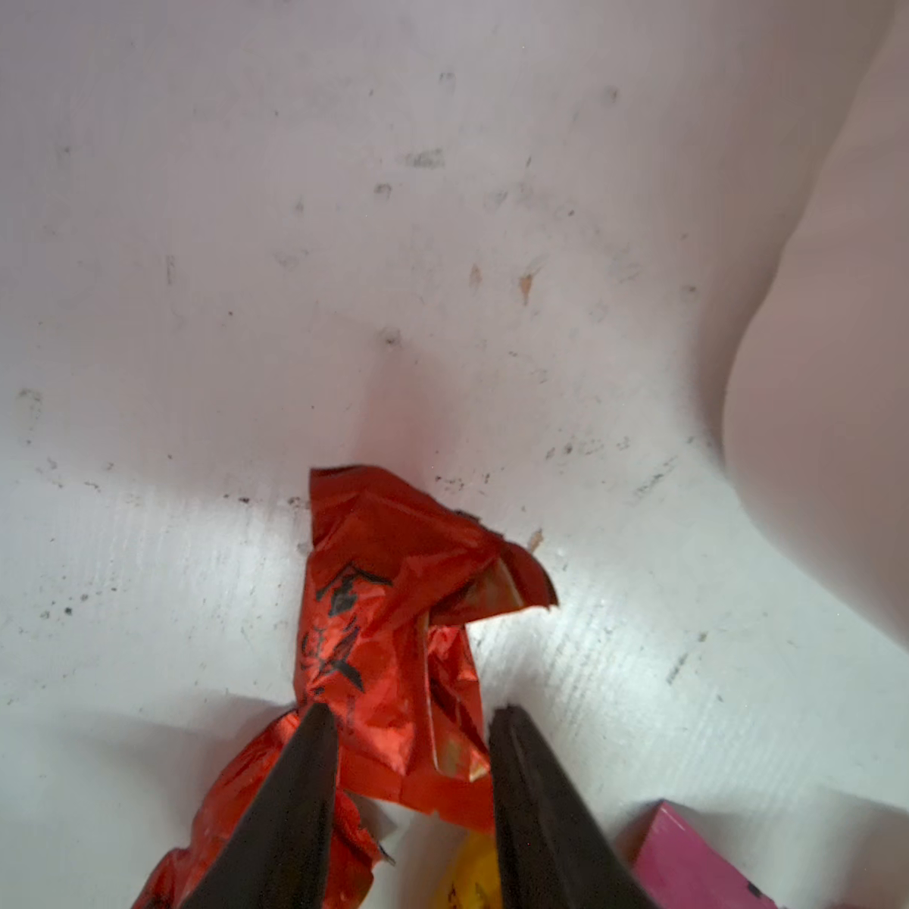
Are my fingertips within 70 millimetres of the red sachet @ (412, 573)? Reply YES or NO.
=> YES
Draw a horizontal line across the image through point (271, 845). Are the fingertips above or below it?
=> above
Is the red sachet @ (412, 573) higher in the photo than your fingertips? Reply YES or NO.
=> YES
